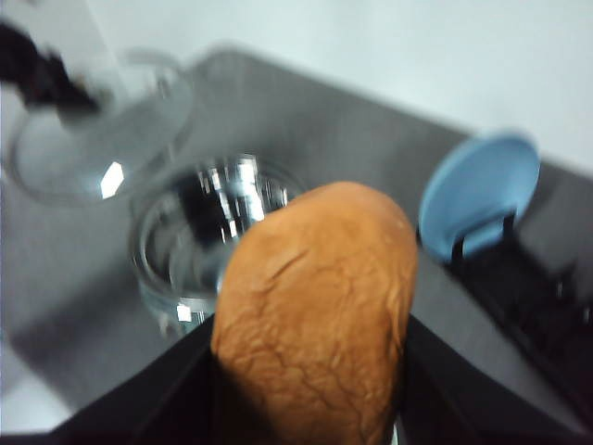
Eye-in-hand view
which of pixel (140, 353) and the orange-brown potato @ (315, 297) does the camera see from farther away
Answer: Pixel (140, 353)
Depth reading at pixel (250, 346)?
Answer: 8.5 centimeters
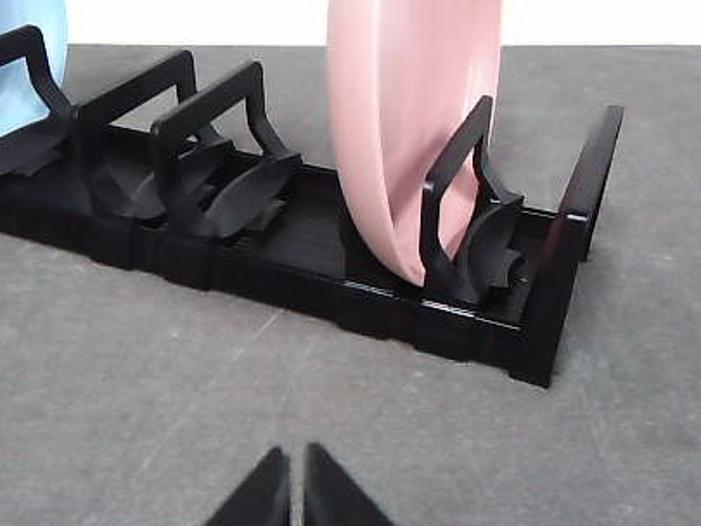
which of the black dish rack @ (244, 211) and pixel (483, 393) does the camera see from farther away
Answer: The black dish rack @ (244, 211)
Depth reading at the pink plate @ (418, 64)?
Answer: 37.9 centimeters
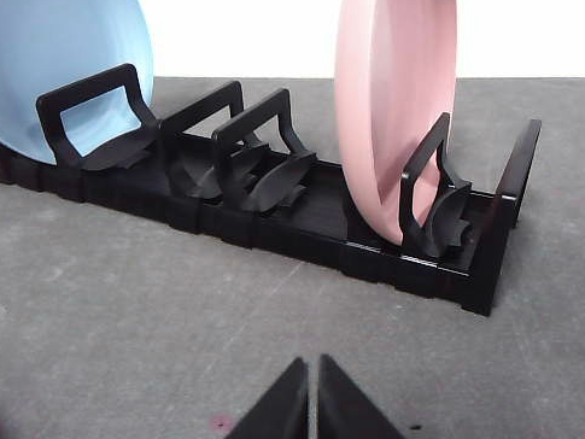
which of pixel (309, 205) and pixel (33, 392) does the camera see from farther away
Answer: Pixel (309, 205)
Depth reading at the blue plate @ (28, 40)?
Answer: 44.1 centimeters
